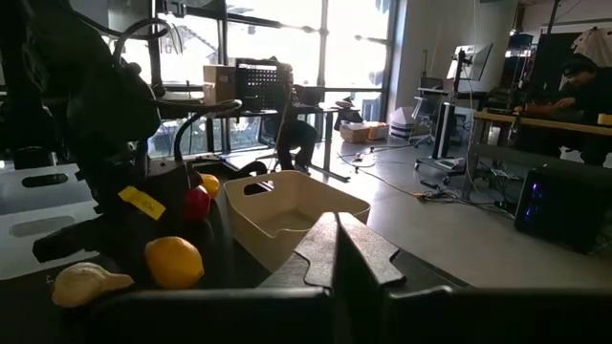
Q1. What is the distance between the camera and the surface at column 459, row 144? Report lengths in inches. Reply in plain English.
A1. Along the camera's viewing axis, the surface at column 459, row 144 is 179.5 in out.

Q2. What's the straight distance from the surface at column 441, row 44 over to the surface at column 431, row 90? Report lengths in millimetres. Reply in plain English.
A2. Taking depth into account, the surface at column 441, row 44 and the surface at column 431, row 90 are 999 mm apart.

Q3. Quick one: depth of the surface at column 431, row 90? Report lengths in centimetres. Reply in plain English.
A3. Measured from the camera, the surface at column 431, row 90 is 449.4 cm away.

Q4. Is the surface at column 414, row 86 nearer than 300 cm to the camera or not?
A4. no

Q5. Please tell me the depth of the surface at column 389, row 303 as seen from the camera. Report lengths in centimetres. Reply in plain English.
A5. The distance from the camera to the surface at column 389, row 303 is 5.6 cm.

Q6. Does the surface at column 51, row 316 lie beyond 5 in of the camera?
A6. yes

